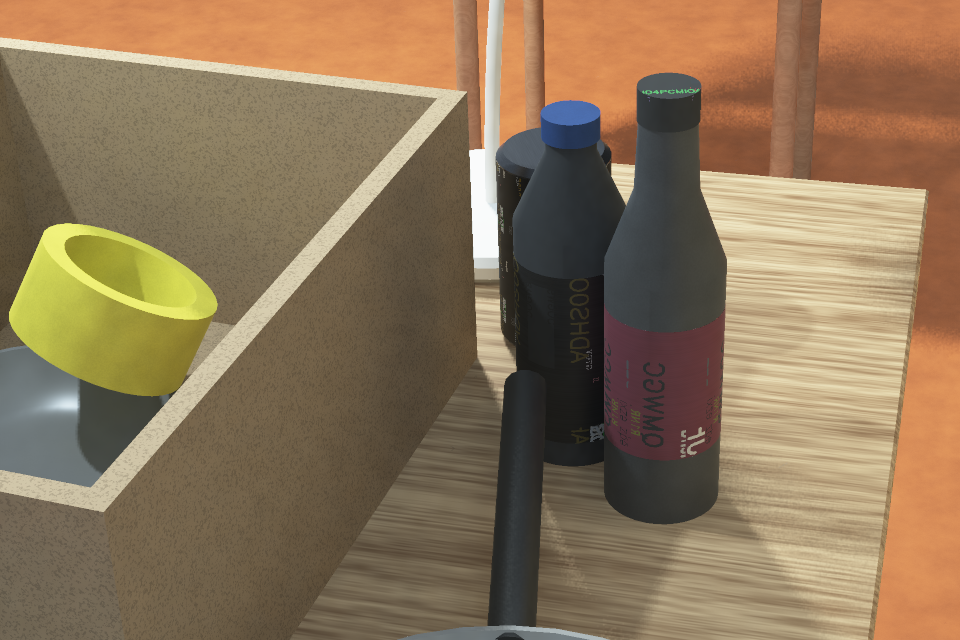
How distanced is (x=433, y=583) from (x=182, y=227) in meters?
0.308

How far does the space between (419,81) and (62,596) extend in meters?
2.327

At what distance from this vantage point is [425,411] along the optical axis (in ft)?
3.439

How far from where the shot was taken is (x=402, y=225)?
97.1 cm

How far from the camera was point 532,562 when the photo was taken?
876mm

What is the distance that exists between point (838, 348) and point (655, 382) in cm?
22.3

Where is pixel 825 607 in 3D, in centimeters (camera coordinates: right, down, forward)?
(16.6, 13.8, 91.6)

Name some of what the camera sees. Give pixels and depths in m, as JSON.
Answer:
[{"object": "bottle", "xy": [664, 321], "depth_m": 0.915}]

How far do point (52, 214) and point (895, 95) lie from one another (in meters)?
1.989

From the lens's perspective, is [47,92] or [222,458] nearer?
[222,458]

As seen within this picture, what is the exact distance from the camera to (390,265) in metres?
0.964

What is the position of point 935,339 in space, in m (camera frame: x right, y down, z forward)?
(0.551, 0.024, 2.303)

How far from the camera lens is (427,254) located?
1014 millimetres

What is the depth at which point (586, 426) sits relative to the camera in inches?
39.81

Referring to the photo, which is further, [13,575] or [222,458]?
[222,458]

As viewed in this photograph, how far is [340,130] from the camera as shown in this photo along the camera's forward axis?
106.1 centimetres

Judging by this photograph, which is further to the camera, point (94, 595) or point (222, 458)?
point (222, 458)

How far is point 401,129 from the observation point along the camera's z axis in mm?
1047
